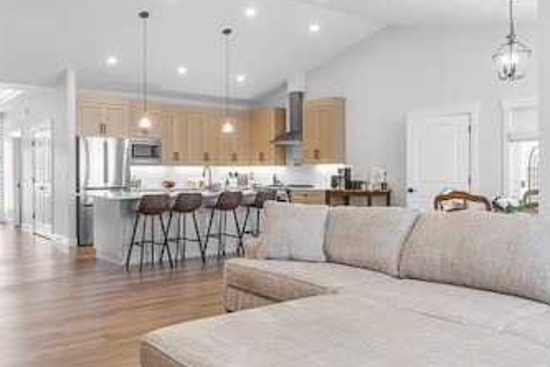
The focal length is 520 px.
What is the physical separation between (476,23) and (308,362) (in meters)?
6.06

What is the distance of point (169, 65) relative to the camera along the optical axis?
8.11m

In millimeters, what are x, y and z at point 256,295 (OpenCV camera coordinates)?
(-134, 763, 3547)

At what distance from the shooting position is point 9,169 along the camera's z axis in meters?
11.0

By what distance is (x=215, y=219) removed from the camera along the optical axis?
23.4 ft

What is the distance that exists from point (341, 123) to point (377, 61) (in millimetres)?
1113

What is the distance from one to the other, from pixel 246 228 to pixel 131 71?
3138 millimetres

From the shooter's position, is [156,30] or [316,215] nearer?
[316,215]

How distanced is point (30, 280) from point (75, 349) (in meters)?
2.40

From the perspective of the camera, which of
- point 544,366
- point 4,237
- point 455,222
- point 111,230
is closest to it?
point 544,366

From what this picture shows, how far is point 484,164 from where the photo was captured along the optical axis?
22.4 ft

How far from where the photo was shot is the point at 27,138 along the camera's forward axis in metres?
9.77

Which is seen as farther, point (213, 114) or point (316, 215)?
point (213, 114)

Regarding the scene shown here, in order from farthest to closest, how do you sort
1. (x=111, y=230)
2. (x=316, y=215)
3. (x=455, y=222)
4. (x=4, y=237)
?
(x=4, y=237) → (x=111, y=230) → (x=316, y=215) → (x=455, y=222)

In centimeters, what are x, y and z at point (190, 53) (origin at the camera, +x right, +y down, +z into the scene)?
(-130, -198, 784)

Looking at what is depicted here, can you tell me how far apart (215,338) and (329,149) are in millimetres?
6648

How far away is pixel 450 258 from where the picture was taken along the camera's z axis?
121 inches

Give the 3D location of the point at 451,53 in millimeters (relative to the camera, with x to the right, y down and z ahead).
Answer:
(2318, -1722, 7149)

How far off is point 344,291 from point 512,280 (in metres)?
0.86

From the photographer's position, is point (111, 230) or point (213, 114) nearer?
point (111, 230)

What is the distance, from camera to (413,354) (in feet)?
6.27

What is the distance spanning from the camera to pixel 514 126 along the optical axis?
653 cm

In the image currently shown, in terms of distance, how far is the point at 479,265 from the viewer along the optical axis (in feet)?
9.62
